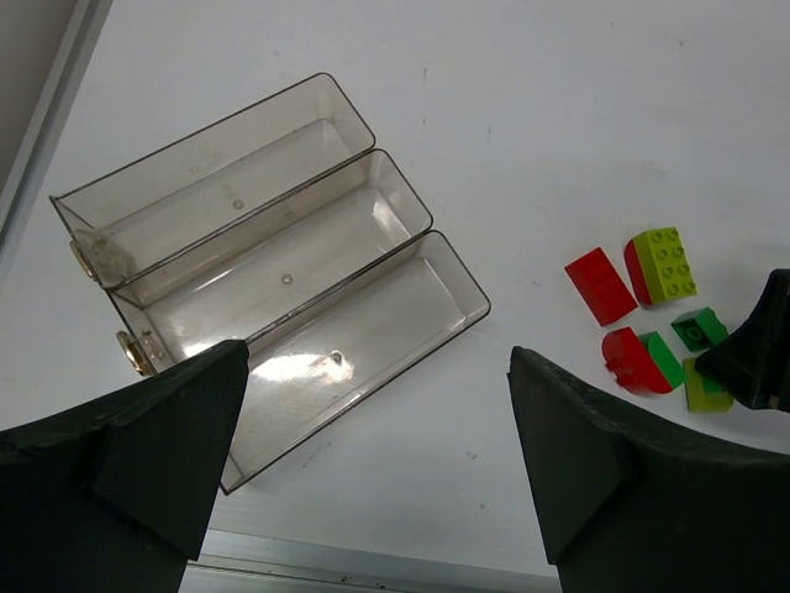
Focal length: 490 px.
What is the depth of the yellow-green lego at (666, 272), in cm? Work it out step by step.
True span ~ 6.3 cm
Edge pixels: (653, 230), (675, 298)
Apparent span = sqrt((675 - 653)**2 + (298 - 230)**2) = 71 px
Distance = focal length * true span / apparent span = 490 * 6.3 / 71 = 43.5 cm
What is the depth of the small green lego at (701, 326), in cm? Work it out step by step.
True span ~ 3.6 cm
Edge pixels: (682, 341), (716, 317)
Apparent span = sqrt((716 - 682)**2 + (341 - 317)**2) = 42 px
Distance = focal length * true span / apparent span = 490 * 3.6 / 42 = 42.0 cm
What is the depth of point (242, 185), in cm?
42.1
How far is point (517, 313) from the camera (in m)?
0.430
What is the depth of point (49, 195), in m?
0.396
